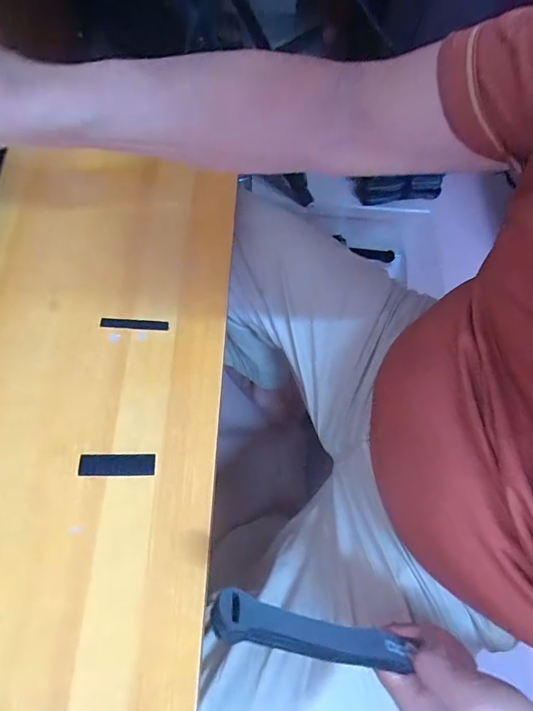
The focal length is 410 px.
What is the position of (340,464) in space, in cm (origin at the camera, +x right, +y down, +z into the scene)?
(8.7, 12.9, 48.0)

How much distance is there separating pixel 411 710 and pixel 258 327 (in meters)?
0.43

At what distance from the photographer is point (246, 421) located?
86.1 centimetres

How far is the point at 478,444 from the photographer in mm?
300

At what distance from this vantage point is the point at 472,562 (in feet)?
1.02

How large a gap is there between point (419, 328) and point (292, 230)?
235 mm

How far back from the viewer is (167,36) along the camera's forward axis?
0.93 metres

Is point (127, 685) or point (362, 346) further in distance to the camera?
point (362, 346)

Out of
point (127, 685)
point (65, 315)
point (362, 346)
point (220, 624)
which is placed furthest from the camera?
point (362, 346)

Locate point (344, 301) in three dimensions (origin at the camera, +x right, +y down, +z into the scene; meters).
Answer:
(0.100, -0.070, 0.520)

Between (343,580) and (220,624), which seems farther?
(343,580)

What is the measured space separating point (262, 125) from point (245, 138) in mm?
16

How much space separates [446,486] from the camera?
320mm

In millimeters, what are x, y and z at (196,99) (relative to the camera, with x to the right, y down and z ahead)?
(-47, -172, 272)

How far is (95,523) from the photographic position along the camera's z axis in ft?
1.18

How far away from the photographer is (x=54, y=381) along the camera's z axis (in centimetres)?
40.3

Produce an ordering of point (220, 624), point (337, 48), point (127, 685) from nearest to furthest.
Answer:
point (220, 624)
point (127, 685)
point (337, 48)

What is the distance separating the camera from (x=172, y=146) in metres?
0.29

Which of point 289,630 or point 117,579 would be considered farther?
point 117,579

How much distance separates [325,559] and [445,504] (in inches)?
6.74

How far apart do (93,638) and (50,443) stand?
6.54 inches

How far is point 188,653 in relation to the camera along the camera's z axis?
1.055 ft

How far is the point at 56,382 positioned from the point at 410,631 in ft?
1.25
